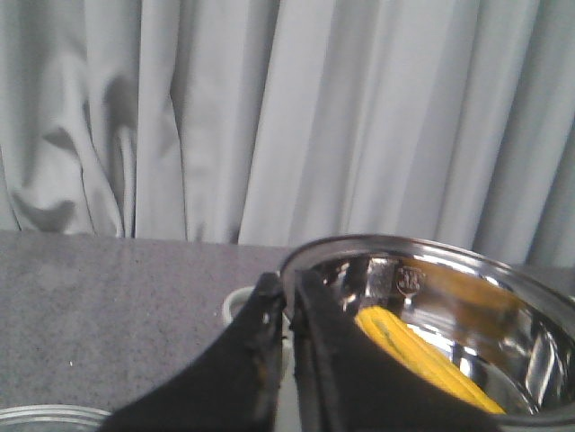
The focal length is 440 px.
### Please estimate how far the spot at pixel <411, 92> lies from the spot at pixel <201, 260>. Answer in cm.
Roughly 38.8 cm

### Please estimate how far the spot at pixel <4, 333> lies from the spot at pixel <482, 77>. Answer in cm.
Roughly 69.8 cm

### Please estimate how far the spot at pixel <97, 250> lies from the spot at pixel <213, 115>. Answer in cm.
Roughly 25.2 cm

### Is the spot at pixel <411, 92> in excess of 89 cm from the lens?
No

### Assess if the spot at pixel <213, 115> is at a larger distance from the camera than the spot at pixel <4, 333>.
Yes

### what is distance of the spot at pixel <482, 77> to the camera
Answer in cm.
Roughly 67.9 cm

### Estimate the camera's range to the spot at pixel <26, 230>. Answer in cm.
Roughly 65.7 cm

